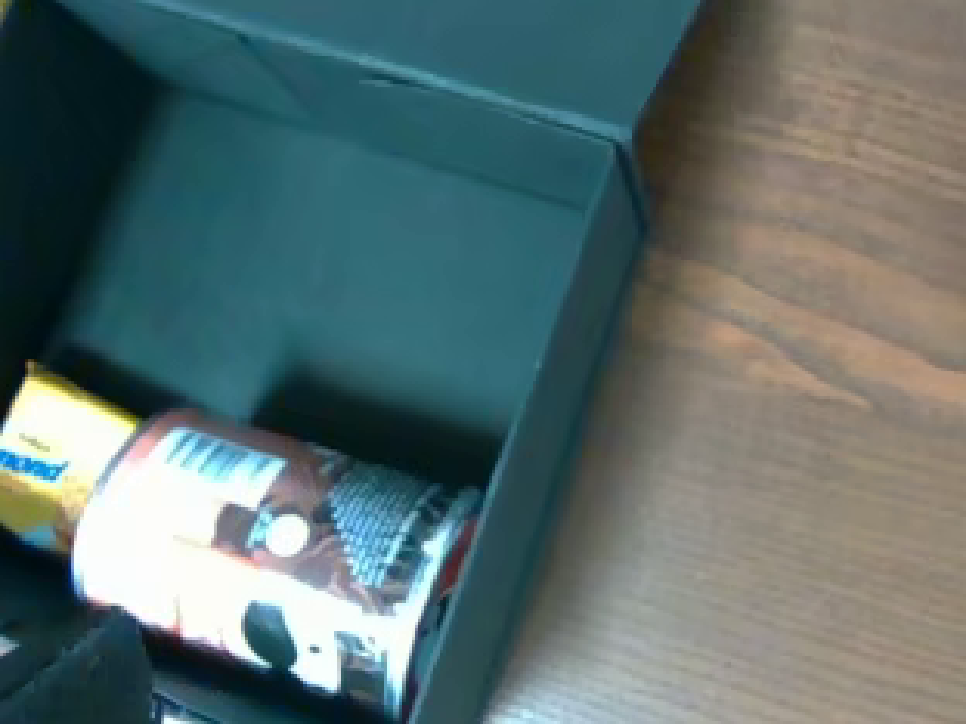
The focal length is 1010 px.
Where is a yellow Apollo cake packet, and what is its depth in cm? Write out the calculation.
Position in the image: (63, 431)
Edges: (15, 532), (84, 394)
Apparent size = √((84 − 15)² + (532 − 394)²) = 154 px
Actual size ≈ 4.8 cm
Depth = focal length × actual size ÷ apparent size = 1010 × 4.8 ÷ 154 = 31.5 cm
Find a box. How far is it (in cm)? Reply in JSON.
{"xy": [283, 211], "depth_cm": 36.3}
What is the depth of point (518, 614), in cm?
32.7
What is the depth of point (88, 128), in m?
0.347
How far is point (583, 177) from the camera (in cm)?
31.3
